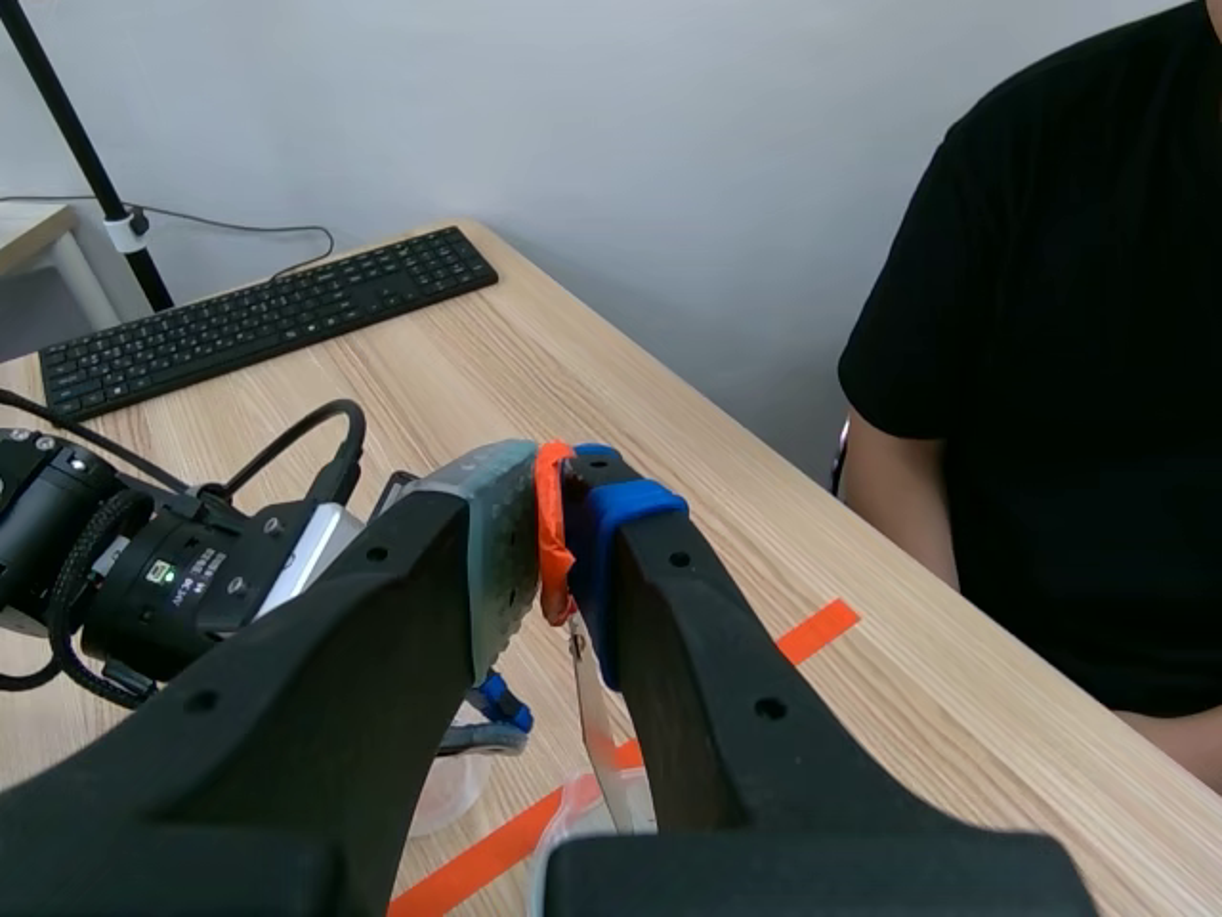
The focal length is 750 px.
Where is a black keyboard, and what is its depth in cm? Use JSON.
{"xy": [266, 316], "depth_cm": 71.8}
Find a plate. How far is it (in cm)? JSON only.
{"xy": [579, 816], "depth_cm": 38.5}
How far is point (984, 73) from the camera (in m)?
0.73
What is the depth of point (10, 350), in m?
1.02
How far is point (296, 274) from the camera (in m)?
0.77
